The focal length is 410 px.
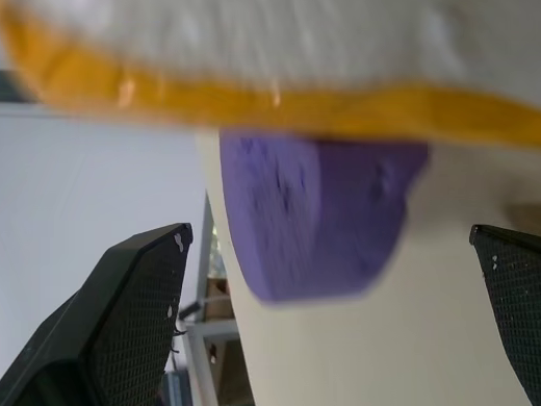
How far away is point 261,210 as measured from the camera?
0.409 feet

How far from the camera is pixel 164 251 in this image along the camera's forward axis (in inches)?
3.33

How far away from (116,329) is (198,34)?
0.160ft

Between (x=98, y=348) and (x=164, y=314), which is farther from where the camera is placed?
(x=164, y=314)

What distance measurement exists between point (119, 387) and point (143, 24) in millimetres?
59

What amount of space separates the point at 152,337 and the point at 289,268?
0.053 metres

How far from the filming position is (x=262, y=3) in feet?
0.227

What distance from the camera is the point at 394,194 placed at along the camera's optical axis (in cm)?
9.1

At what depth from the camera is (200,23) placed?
68 mm

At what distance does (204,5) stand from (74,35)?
2.3cm

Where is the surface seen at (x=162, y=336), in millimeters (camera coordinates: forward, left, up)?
(81, 21, -26)

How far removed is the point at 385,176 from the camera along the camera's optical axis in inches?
3.47

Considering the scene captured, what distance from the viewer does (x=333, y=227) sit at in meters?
0.095

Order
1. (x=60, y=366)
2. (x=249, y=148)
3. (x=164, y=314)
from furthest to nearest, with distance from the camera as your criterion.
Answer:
(x=249, y=148) → (x=164, y=314) → (x=60, y=366)

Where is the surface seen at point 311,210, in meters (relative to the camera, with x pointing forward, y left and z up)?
(0.093, -0.009, -0.002)

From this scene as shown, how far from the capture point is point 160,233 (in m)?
0.088

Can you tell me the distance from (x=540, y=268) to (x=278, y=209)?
0.209 ft

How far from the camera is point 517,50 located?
67 mm

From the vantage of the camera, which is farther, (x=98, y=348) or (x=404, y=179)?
(x=404, y=179)

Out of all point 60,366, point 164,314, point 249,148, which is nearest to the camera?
point 60,366

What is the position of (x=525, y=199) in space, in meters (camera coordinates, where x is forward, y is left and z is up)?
(0.089, -0.058, 0.001)

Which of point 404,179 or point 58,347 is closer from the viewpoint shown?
point 58,347
